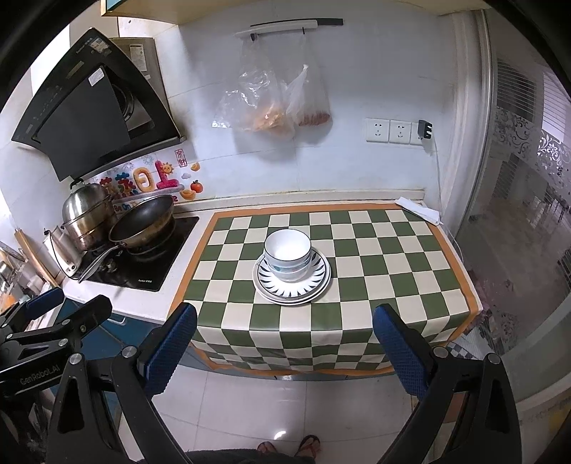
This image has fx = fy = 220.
- Of the two, the spot at <135, 185> and the spot at <335, 269>, which one is farther back?
[A] the spot at <135, 185>
[B] the spot at <335, 269>
- [A] the spot at <135, 185>
- Please tell me the depth of the spot at <338, 112> as seen from the camera.
[A] 2086 millimetres
[B] 635 millimetres
[C] 1151 millimetres
[D] 351 millimetres
- [B] 635 millimetres
- Which is further off, the spot at <222, 316> or the spot at <243, 364>?
[A] the spot at <222, 316>
[B] the spot at <243, 364>
- [B] the spot at <243, 364>
- Tell me the distance from the viewpoint to the spot at <151, 301>.
[A] 143 millimetres
[B] 1201 millimetres
[C] 291 millimetres
[D] 591 millimetres
- [D] 591 millimetres
- Tell me the distance from the viewpoint to the spot at <264, 96>.
[A] 915 millimetres
[B] 515 millimetres
- [B] 515 millimetres
- Now find how far the spot at <222, 316> is from the spot at <335, 269>.
[A] 333 millimetres
[B] 700 millimetres
- [A] 333 millimetres
- I want to know how far the spot at <151, 301> is from the spot at <243, 364>.
[A] 191 millimetres
[B] 374 millimetres
- [B] 374 millimetres
- In three-dimensional space, how far apart are the spot at <135, 185> and the spot at <264, 96>?
[A] 508 millimetres
[B] 787 millimetres
[C] 328 millimetres
[D] 1220 millimetres
- [B] 787 millimetres
